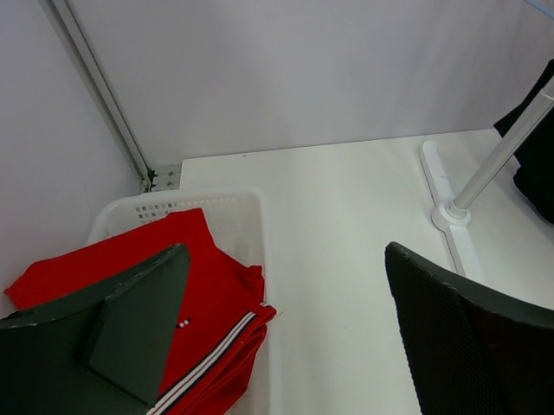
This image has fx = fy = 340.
camera-to-spot at x=170, y=210 distance - 53.6 centimeters
the spot at x=281, y=125 or the spot at x=313, y=390 in front - the spot at x=313, y=390
the spot at x=432, y=220 range from camera - 59.2 centimeters
camera-to-spot at x=530, y=128 distance - 42.1 centimeters
